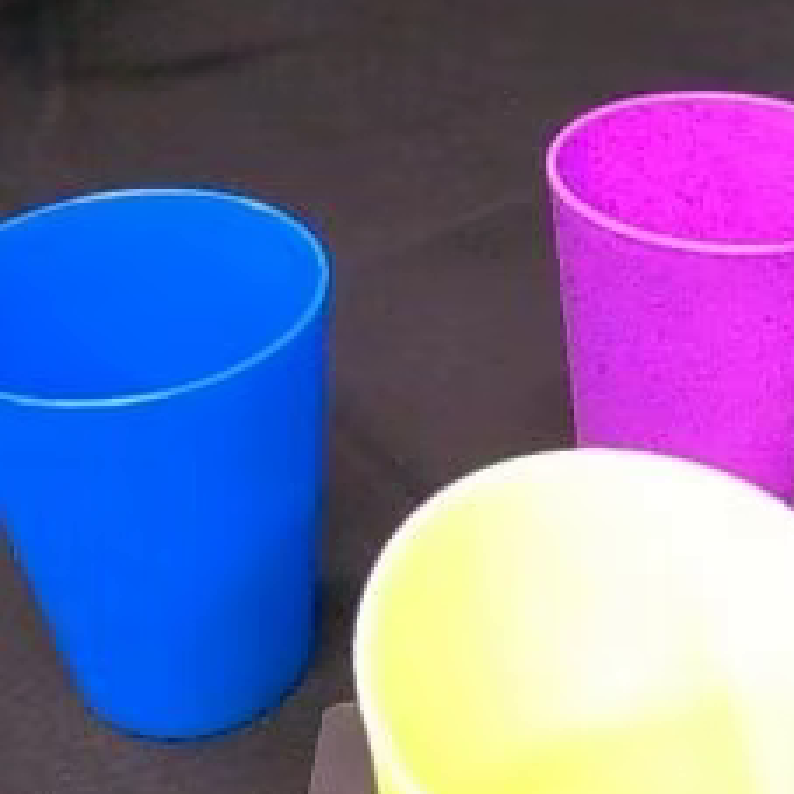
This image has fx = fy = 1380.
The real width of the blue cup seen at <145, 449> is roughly 5.5 cm.
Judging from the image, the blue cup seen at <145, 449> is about 9.4 cm long.
